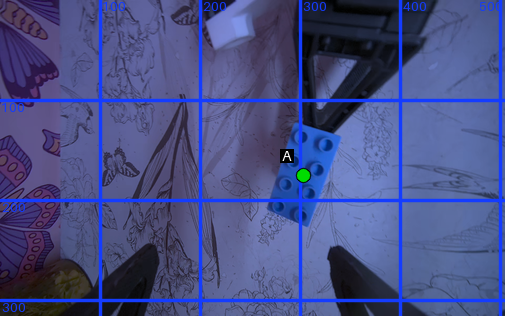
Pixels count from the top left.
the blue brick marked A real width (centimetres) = 3.1
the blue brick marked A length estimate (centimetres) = 6.0
